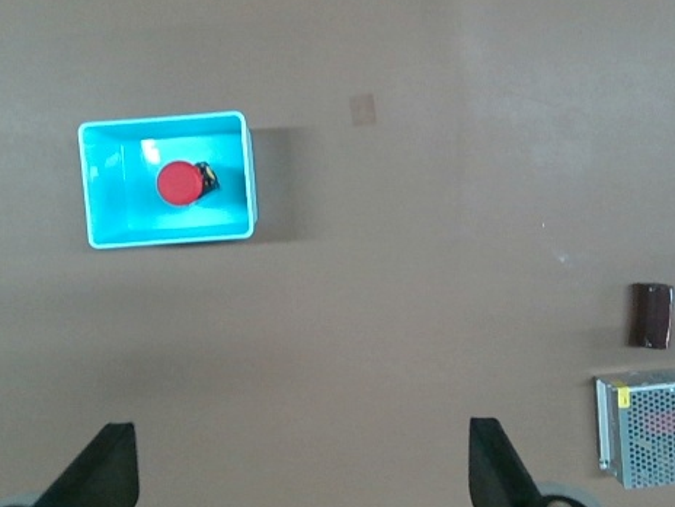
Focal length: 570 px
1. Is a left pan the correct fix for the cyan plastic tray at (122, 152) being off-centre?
Yes
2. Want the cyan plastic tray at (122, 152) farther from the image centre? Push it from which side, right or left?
Right
